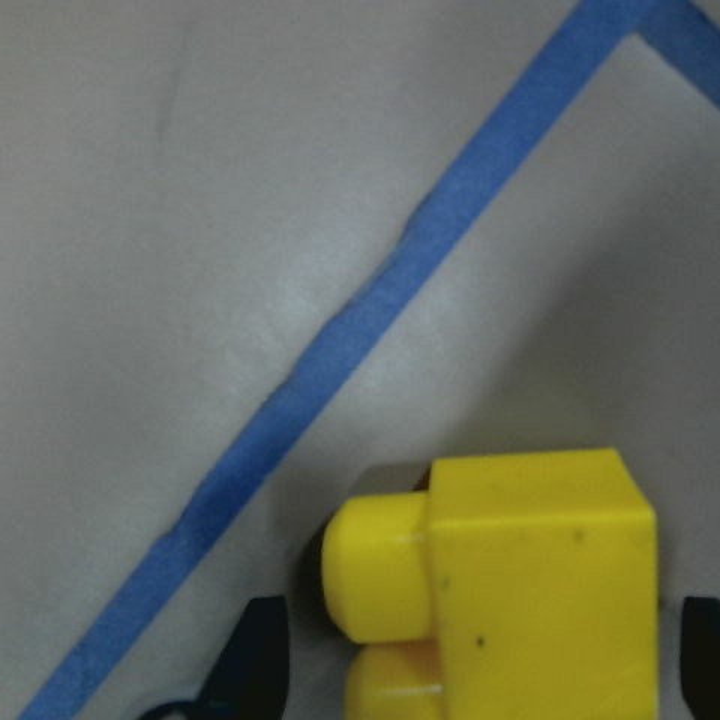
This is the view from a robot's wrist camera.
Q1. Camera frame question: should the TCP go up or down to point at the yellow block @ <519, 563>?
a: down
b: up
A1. b: up

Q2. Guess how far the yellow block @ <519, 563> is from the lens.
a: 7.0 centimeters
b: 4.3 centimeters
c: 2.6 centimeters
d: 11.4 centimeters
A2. d: 11.4 centimeters

